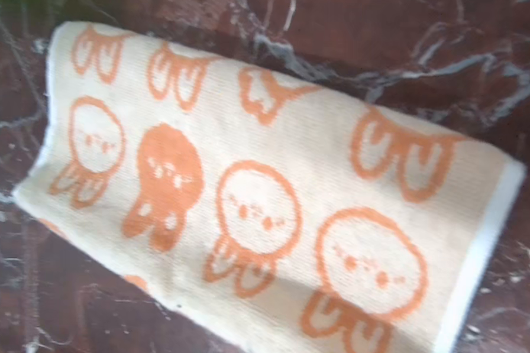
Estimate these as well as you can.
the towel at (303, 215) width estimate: 12.0 cm
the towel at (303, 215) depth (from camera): 18.5 cm
